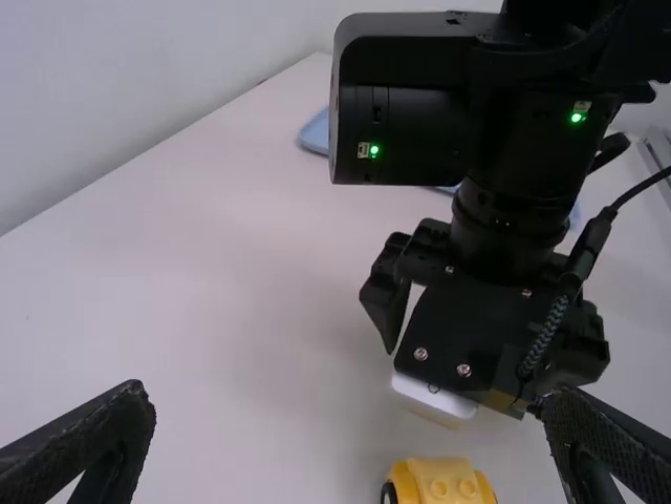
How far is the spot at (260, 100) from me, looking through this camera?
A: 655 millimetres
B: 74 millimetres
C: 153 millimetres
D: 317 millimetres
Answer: A: 655 millimetres
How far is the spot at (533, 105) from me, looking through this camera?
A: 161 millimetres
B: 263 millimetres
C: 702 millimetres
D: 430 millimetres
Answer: A: 161 millimetres
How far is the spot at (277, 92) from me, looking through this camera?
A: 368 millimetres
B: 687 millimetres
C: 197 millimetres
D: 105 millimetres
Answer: B: 687 millimetres
